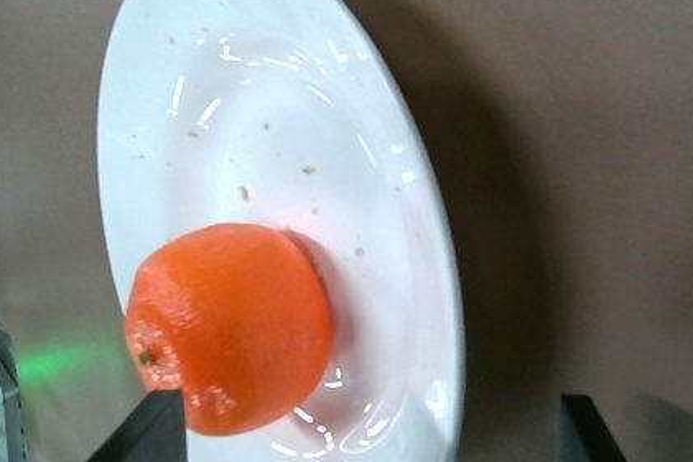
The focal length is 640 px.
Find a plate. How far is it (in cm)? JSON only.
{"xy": [252, 104], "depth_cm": 25.0}
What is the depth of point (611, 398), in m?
0.168
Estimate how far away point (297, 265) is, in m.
0.228
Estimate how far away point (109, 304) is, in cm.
42.9
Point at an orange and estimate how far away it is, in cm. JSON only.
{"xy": [229, 309], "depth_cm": 21.0}
